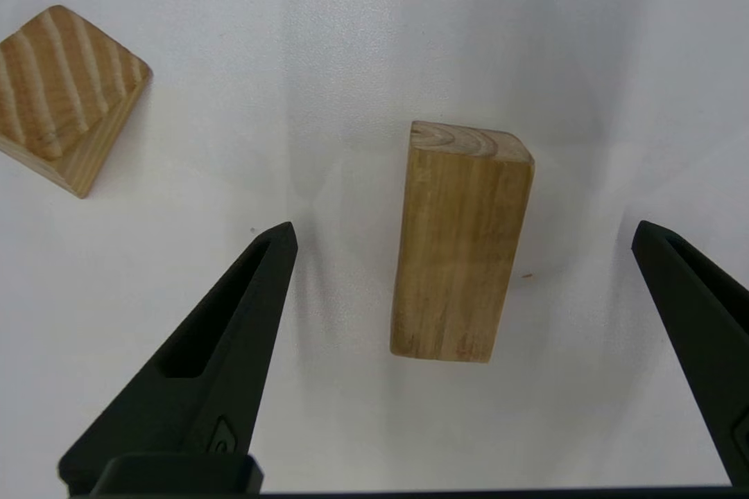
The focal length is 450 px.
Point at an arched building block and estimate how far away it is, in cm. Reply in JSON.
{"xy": [460, 243], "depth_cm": 11.0}
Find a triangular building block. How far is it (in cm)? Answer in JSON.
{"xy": [58, 97], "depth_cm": 10.9}
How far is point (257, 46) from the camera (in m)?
0.116
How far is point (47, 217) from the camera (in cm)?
13.8
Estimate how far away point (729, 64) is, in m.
0.119
